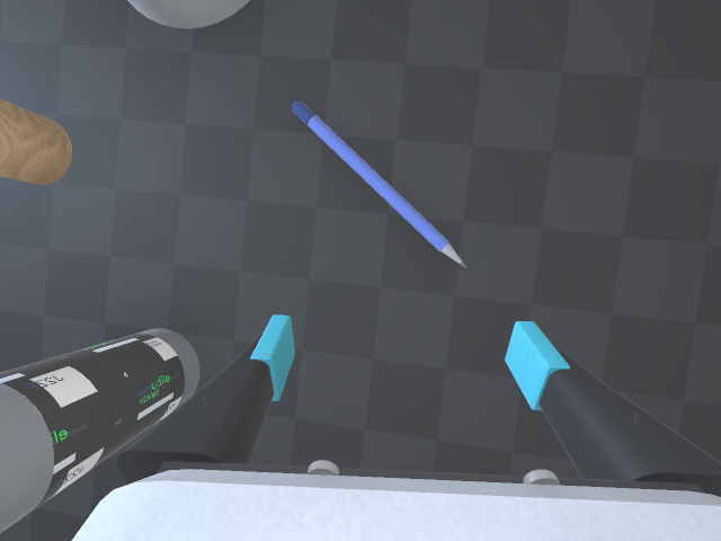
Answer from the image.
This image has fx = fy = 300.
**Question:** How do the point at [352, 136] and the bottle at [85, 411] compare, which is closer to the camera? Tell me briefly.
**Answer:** Going with the bottle at [85, 411].

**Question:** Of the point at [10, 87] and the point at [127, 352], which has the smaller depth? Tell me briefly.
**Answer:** It looks like the point at [127, 352] is nearer.

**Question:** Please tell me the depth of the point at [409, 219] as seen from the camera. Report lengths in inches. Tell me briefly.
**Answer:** It's 6.9 inches away.

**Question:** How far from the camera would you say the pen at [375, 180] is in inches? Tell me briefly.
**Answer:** Looks like 6.9 inches.

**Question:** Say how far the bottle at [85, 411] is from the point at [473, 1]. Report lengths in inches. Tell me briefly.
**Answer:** roughly 11.2 inches

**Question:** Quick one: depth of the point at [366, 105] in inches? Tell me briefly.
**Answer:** Maybe 7.1 inches.

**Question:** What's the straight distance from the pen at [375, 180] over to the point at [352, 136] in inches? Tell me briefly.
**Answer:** It's about 1.3 inches.

